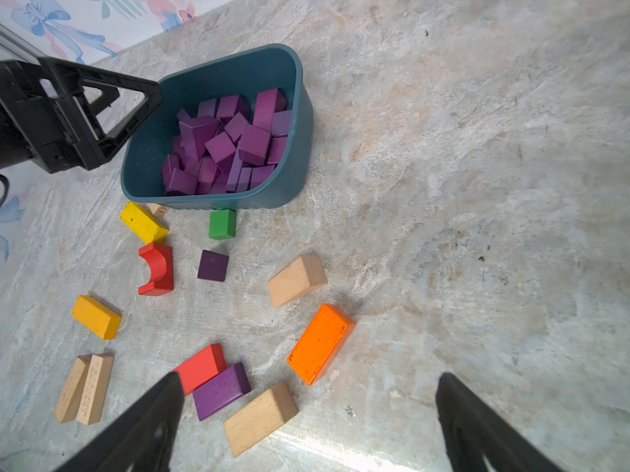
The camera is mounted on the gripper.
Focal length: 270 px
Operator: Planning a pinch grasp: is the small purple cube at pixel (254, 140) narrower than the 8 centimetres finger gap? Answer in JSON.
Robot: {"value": true}
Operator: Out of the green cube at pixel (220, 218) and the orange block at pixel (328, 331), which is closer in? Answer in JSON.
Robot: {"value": "orange block"}
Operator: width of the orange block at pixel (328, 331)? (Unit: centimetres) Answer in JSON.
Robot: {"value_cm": 3.5}
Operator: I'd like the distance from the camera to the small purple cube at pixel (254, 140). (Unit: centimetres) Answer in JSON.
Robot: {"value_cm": 29.8}
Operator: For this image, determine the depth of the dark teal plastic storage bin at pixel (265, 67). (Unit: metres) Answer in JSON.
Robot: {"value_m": 0.301}
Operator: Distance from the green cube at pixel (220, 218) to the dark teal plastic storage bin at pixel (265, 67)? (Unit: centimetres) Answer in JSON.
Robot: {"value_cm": 17.4}
